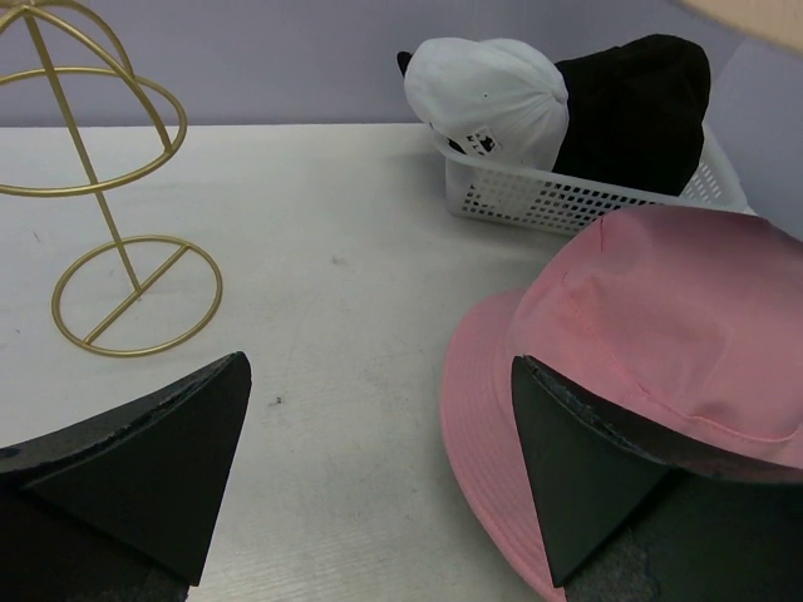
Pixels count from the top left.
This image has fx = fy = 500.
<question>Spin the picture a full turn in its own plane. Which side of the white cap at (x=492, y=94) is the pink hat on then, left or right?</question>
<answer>right</answer>
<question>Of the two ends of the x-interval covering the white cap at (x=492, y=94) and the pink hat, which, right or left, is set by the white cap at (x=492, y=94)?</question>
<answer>left</answer>
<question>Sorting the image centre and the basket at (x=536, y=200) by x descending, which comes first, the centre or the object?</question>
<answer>the object</answer>
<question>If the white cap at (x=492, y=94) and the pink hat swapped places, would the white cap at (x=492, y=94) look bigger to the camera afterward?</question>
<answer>yes</answer>
